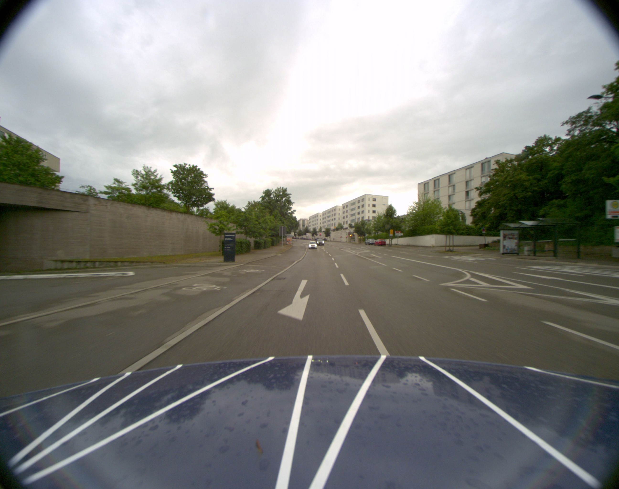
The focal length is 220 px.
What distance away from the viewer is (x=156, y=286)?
789 centimetres

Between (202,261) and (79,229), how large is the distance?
9229 millimetres

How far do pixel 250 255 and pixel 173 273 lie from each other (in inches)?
533

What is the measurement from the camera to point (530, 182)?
24246 mm

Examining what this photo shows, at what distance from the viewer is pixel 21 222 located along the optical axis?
574 inches

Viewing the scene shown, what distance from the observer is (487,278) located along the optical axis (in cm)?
944

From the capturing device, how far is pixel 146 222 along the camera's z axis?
20.3 metres

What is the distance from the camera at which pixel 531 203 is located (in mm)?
27872

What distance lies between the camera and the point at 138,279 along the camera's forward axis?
9.60 metres

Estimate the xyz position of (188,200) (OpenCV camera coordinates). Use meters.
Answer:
(-14.68, -5.59, 26.02)

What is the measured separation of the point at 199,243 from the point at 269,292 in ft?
73.0

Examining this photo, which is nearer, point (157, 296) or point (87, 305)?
point (87, 305)

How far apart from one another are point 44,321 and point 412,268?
1443 centimetres

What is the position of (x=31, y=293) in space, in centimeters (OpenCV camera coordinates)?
(-921, 152, 716)

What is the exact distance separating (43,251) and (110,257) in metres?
3.50

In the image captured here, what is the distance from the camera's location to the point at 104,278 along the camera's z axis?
31.4 feet

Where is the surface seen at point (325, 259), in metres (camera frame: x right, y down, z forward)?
(1.48, 1.26, 22.27)

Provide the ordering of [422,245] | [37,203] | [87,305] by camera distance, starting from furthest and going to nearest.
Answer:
1. [422,245]
2. [37,203]
3. [87,305]

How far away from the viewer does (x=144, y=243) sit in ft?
66.1

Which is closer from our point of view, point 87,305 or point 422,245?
point 87,305

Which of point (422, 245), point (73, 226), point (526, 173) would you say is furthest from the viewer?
point (422, 245)

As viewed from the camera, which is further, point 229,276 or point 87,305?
point 229,276

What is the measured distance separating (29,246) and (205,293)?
17.4 meters
